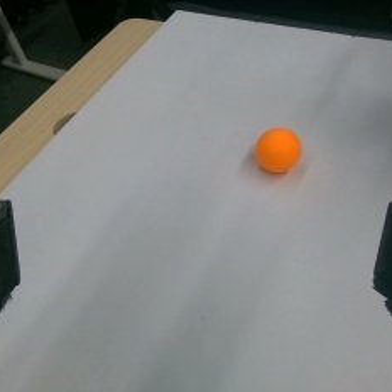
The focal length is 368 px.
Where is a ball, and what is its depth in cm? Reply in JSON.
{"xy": [279, 149], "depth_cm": 31.6}
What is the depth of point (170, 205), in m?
0.340
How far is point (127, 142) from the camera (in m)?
0.399
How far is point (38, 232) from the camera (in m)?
0.345
